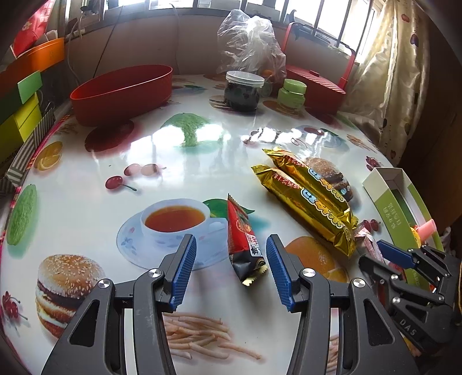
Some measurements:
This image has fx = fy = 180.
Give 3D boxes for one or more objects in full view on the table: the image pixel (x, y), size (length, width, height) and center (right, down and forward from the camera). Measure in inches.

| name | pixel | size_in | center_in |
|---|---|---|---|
| red black snack packet | [247, 260] | [2.4, 0.9, 1.2] | [0.2, 1.6, 4.9] |
| gold snack packet | [299, 198] | [5.0, 0.8, 1.0] | [2.8, 0.9, 6.2] |

